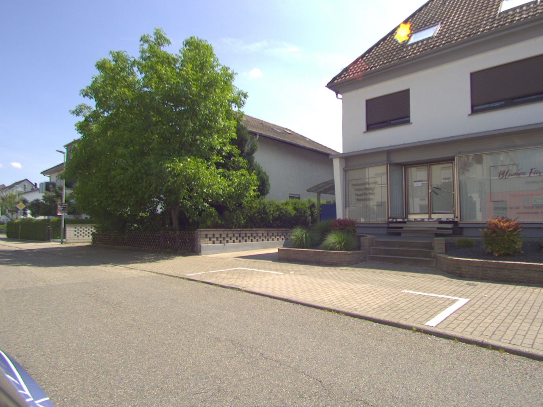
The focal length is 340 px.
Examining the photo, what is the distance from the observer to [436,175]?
12.6 metres

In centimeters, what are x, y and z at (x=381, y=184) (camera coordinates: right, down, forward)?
(431, -73, 1307)

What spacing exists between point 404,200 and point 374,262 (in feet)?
15.1

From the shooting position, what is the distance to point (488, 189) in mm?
10803

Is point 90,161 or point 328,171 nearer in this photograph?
point 90,161

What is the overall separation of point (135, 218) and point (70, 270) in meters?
9.95

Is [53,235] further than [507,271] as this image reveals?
Yes

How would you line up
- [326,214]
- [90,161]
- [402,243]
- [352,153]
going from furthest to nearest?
[326,214]
[90,161]
[352,153]
[402,243]

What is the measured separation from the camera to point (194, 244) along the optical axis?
1367 cm

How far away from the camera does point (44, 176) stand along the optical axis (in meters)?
46.0

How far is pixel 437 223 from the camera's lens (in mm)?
11739

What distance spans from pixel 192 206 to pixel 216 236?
1964 millimetres

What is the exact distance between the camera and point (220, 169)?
56.5 feet

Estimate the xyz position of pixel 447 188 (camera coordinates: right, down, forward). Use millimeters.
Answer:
(6487, -532, 12294)

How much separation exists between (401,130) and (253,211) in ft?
24.2

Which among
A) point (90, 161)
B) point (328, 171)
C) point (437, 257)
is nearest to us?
point (437, 257)

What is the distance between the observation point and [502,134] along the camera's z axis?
10675 millimetres

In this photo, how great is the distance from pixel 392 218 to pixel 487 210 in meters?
3.09

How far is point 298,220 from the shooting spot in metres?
18.5

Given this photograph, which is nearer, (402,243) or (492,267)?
(492,267)

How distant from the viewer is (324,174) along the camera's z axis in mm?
25717

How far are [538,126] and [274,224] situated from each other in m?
11.2

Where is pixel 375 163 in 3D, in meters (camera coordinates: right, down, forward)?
(4.09, -1.51, 13.18)
